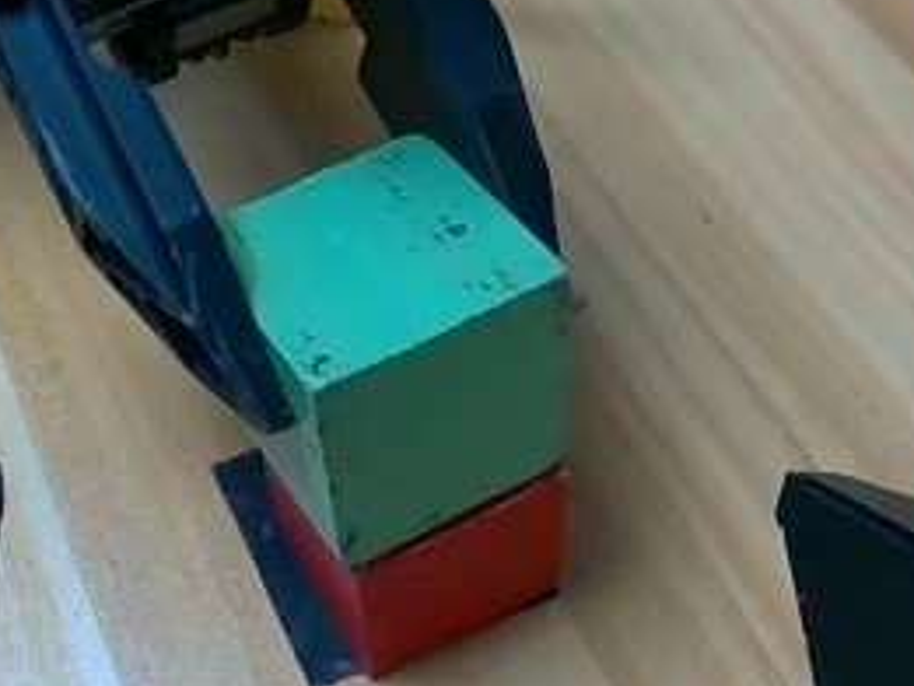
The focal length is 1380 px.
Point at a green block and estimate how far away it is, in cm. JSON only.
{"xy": [407, 299], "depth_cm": 19.1}
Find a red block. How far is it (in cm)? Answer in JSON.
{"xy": [471, 572], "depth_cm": 23.4}
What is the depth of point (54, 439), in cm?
28.7
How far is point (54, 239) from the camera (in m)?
0.319
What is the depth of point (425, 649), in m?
0.248
